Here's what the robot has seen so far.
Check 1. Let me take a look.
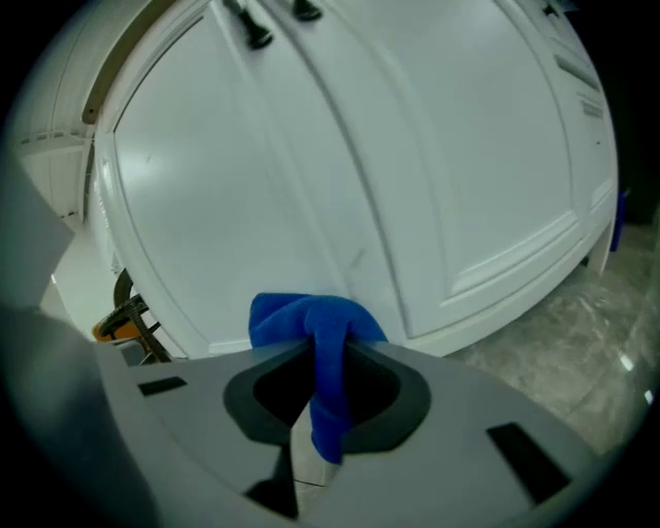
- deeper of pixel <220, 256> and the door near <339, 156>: Pixel <220, 256>
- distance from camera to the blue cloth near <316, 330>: 9.8 centimetres
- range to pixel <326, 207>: 9.3 centimetres
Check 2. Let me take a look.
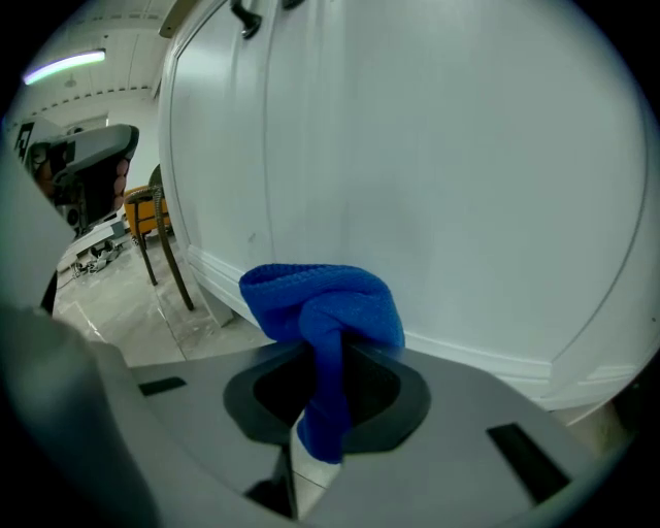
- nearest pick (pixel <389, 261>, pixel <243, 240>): Pixel <389, 261>
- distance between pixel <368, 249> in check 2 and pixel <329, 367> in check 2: 8.2 centimetres
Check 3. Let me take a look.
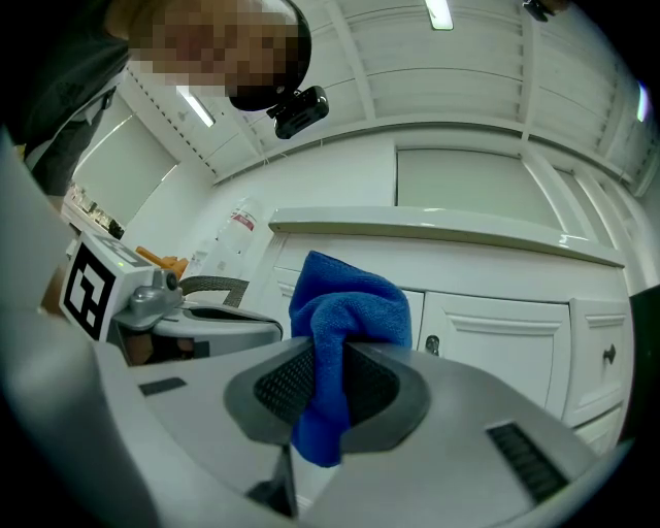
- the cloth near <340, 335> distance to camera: 9.4 centimetres
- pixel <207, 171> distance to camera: 291.2 centimetres
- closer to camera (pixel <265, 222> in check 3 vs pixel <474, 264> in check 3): Pixel <474, 264> in check 3
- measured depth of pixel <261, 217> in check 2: 11.2 centimetres
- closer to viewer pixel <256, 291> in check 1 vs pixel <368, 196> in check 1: Pixel <368, 196> in check 1
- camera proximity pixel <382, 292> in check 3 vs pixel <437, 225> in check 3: Pixel <382, 292> in check 3
